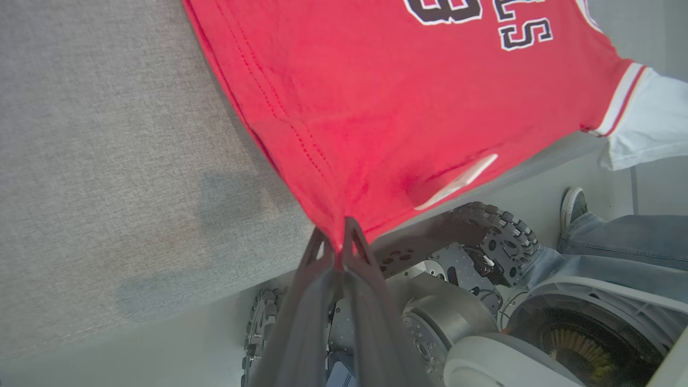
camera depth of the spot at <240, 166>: 6.6 inches.
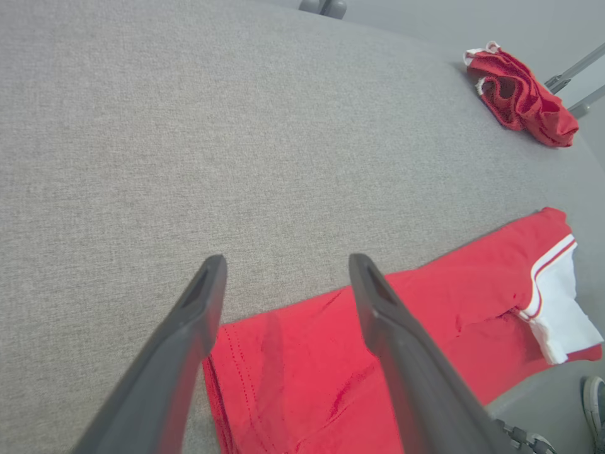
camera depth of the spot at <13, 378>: 5.9 inches.
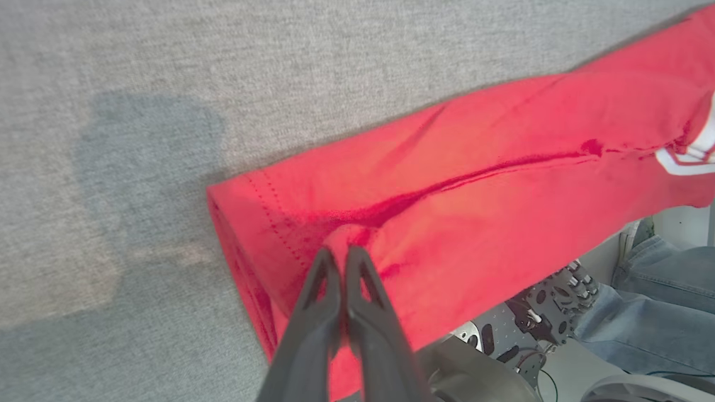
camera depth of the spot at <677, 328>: 23.4 inches.
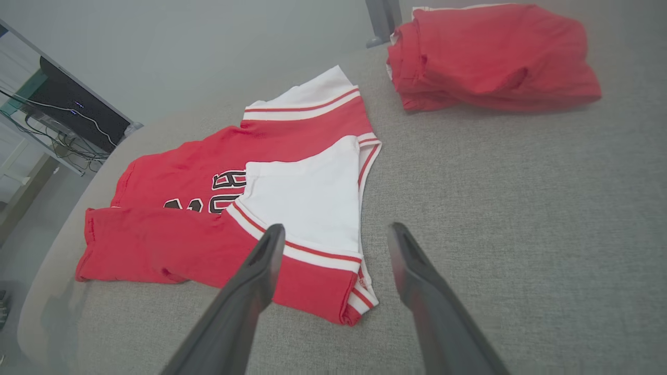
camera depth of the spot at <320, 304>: 7.1 inches.
